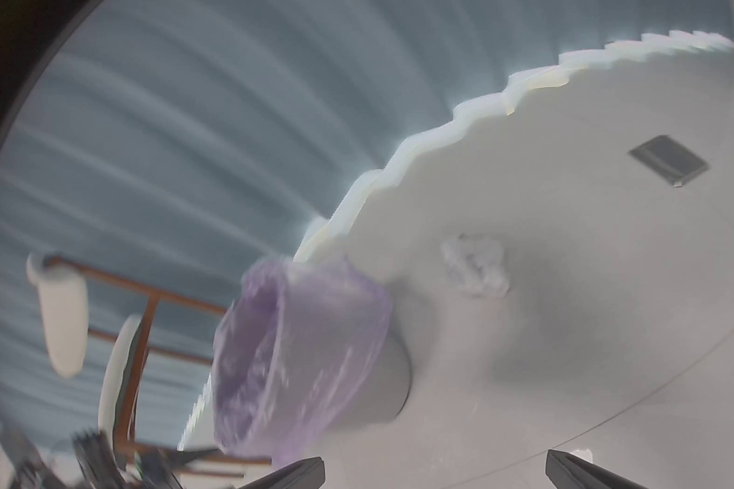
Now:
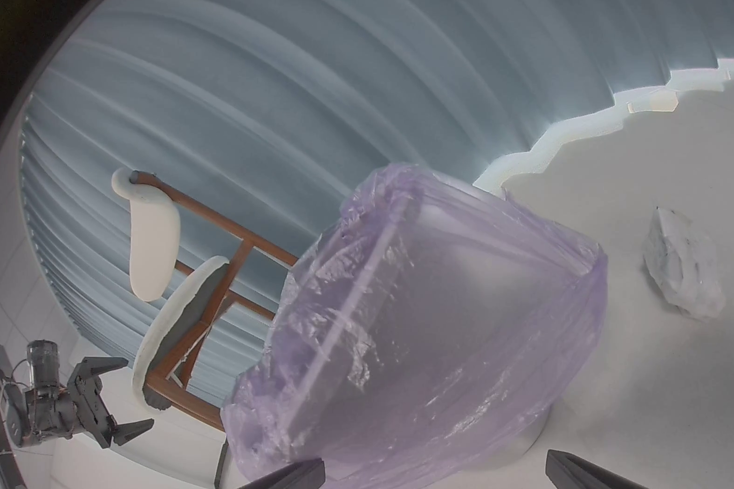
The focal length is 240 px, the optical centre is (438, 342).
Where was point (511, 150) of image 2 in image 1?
[370, 169]
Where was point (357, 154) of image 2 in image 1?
[235, 193]
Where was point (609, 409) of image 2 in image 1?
[443, 365]
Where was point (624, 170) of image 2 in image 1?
[453, 184]
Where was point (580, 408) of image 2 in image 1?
[427, 369]
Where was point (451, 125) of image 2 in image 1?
[315, 154]
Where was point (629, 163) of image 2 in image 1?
[458, 177]
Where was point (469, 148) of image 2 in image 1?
[332, 172]
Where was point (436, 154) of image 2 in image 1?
[304, 184]
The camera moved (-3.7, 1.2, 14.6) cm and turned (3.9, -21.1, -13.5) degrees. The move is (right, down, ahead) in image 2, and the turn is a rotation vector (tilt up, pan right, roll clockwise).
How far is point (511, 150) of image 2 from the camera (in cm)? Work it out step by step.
Match in image 1: (370, 169)
Lens distortion: too large to triangulate
Depth ~ 48.4 cm
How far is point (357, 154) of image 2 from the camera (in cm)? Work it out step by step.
Match in image 1: (235, 193)
Lens distortion: too large to triangulate
Depth ~ 49.5 cm
